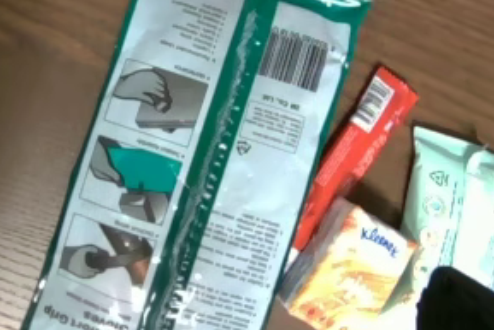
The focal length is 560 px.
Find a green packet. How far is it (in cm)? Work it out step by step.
Pixel: (235, 48)
Opposite edges: (78, 163), (292, 233)
Span in the image = √((292 − 78)² + (233 − 163)²) = 225 px
Actual span ≈ 13.1 cm
Distance = focal length × actual span ÷ span in the image = 560 × 13.1 ÷ 225 = 32.6 cm
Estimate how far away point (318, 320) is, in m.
0.32
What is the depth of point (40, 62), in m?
0.34
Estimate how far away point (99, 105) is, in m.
0.32
